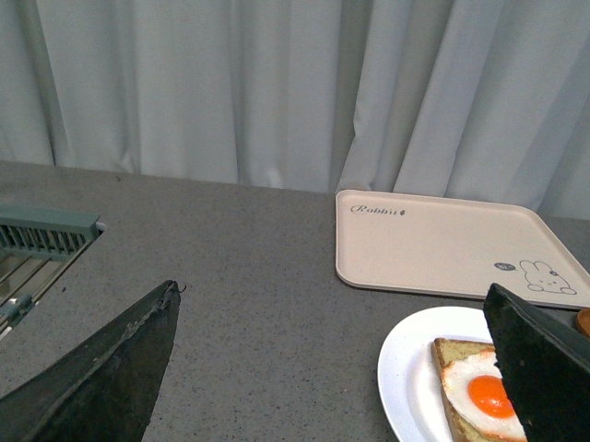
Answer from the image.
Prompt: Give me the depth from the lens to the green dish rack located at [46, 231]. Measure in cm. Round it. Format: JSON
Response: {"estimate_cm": 61}

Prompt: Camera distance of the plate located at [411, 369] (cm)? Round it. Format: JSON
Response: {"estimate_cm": 38}

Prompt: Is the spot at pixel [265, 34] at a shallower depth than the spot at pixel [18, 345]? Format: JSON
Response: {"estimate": false}

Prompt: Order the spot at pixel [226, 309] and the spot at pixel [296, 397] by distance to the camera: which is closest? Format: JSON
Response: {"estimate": "spot at pixel [296, 397]"}

